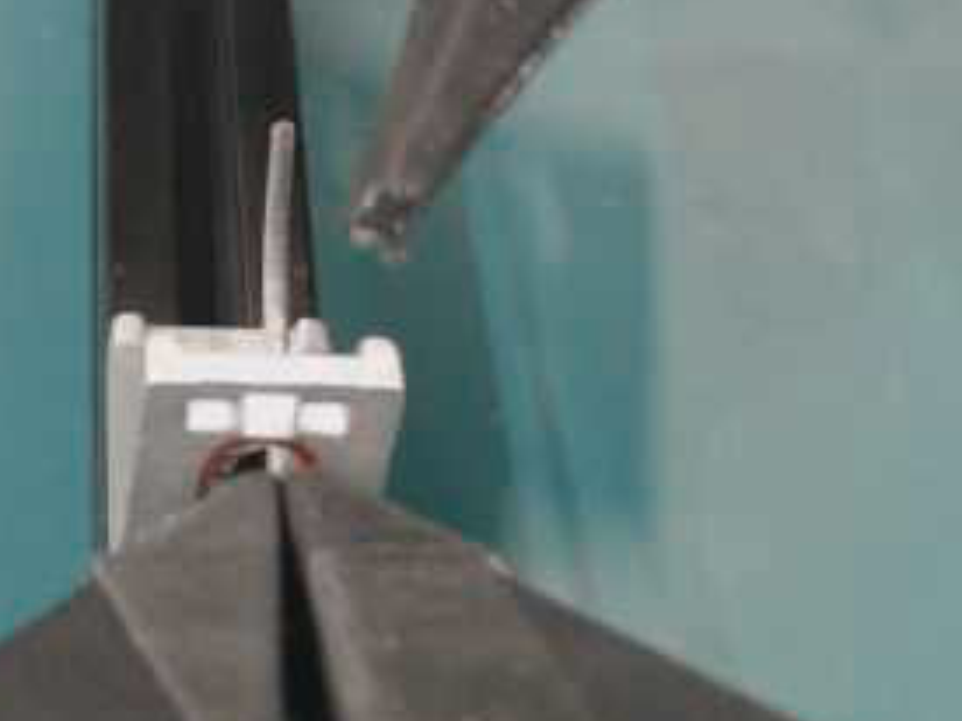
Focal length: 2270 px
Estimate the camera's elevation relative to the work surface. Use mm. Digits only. 186
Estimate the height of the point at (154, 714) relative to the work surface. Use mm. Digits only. 117
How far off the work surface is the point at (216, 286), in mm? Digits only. 34
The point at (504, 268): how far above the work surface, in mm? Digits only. 0
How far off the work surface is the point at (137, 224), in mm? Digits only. 37
